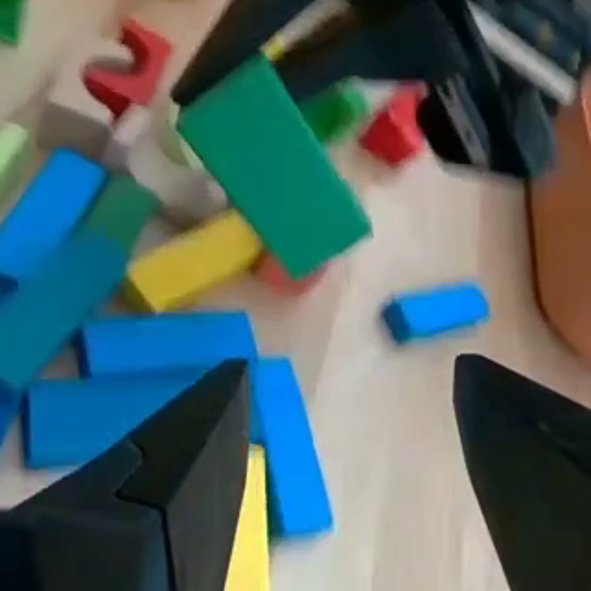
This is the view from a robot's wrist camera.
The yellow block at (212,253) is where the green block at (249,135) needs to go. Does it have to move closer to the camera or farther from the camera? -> farther
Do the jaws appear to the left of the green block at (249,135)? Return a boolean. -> false
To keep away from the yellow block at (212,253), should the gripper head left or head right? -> right
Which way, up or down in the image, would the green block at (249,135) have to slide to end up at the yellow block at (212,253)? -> down
